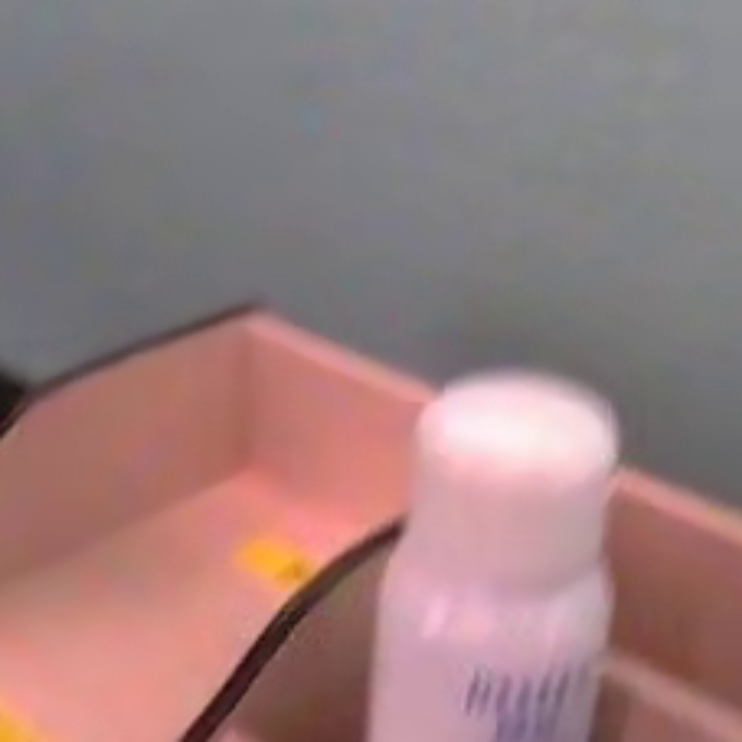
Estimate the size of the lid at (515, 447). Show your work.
Physical span ≈ 3.8 cm
Edges: (503, 581), (523, 373)
Span in pixels = √((523 − 503)² + (581 − 373)²) = 209 px
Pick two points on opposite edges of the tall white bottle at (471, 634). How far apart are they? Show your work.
Physical span ≈ 4.0 cm
Edges: (380, 618), (599, 657)
Span in pixels = √((599 − 380)² + (657 − 618)²) = 222 px
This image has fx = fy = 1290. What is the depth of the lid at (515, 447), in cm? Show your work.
Distance = focal length × physical span ÷ span in pixels = 1290 × 3.8 ÷ 209 = 23.5 cm
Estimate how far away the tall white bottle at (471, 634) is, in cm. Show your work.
Distance = focal length × physical span ÷ span in pixels = 1290 × 4.0 ÷ 222 = 23.2 cm
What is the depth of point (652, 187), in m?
0.382
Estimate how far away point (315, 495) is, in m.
0.401
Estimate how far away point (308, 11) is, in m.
0.446
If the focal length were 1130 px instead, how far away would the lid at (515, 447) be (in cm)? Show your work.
Distance = focal length × physical span ÷ span in pixels = 1130 × 3.8 ÷ 209 = 20.5 cm
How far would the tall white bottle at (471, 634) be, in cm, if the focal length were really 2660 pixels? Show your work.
Distance = focal length × physical span ÷ span in pixels = 2660 × 4.0 ÷ 222 = 47.9 cm
